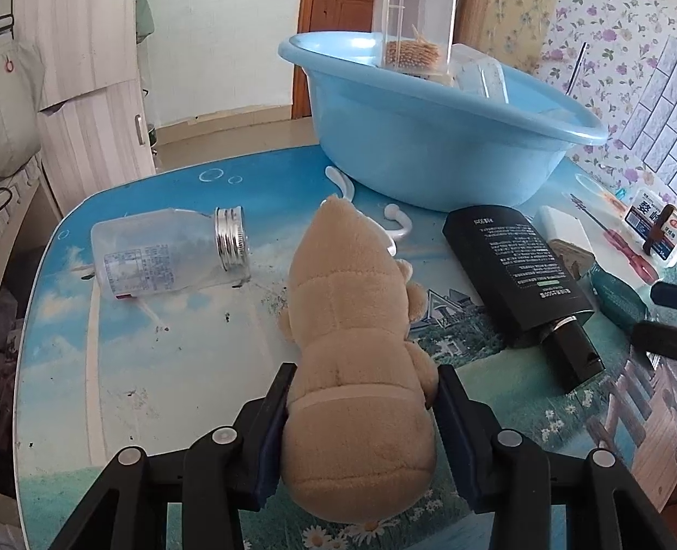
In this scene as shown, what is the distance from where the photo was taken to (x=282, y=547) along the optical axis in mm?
84

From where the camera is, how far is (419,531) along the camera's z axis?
9.0 cm

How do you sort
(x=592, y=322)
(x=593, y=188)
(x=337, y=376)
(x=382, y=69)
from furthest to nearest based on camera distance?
(x=593, y=188) > (x=592, y=322) > (x=382, y=69) > (x=337, y=376)

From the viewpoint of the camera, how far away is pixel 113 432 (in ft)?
0.34

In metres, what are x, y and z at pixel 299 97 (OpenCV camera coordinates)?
(-0.211, -0.895, 1.513)

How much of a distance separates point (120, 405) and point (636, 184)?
62.74 inches

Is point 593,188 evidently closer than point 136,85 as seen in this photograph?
Yes

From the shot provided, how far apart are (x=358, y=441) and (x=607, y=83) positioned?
5.288 feet

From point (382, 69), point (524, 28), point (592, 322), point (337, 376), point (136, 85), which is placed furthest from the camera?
point (524, 28)

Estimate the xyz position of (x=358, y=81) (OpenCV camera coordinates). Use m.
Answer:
(0.008, -0.088, 0.134)

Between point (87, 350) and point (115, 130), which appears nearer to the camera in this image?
point (87, 350)

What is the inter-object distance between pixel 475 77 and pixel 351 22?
1.58m

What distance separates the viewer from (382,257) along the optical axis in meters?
0.11

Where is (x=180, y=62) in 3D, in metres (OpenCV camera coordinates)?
(-0.703, -0.918, 1.121)

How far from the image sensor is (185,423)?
0.11m

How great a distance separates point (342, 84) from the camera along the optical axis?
0.508ft

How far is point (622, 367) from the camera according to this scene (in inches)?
5.41

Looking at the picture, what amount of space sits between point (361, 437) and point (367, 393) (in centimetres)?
1.1

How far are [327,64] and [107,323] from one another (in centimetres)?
16.8

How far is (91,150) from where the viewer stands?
69.4 cm

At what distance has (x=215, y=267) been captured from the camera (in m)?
0.15

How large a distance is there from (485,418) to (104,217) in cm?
25.3

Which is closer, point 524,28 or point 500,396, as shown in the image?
point 500,396
